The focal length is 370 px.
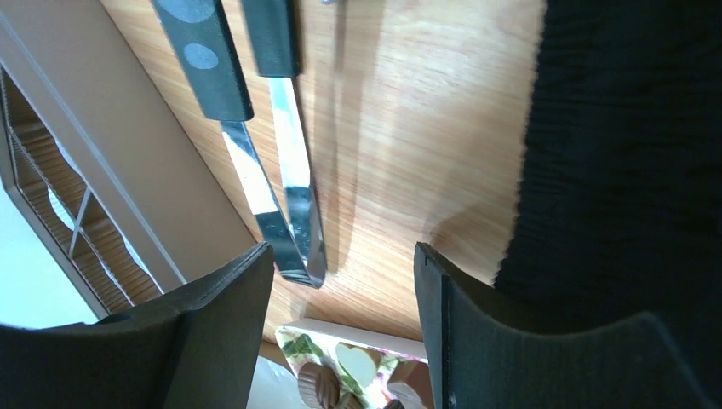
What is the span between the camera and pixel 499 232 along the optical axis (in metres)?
0.129

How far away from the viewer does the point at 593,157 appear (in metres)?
0.088

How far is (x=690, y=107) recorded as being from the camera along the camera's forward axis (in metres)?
0.072

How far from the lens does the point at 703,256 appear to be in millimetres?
82

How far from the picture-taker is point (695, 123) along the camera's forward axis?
0.240 feet

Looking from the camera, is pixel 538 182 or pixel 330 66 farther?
pixel 330 66

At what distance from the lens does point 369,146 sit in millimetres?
146

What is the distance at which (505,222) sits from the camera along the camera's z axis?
126 mm

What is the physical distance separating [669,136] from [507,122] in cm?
4.1

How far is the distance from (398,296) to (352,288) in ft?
0.096

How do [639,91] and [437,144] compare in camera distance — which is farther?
[437,144]

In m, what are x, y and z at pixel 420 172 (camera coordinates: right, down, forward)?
(0.023, -0.011, 0.138)

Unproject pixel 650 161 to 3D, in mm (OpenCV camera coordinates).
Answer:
(65, -9, 81)

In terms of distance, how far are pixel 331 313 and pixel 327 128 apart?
0.119 metres

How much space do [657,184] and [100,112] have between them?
24.5 cm

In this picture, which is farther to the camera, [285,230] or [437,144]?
[285,230]

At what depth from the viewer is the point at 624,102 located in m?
0.079

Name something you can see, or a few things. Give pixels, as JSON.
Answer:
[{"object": "tray", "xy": [77, 200]}]
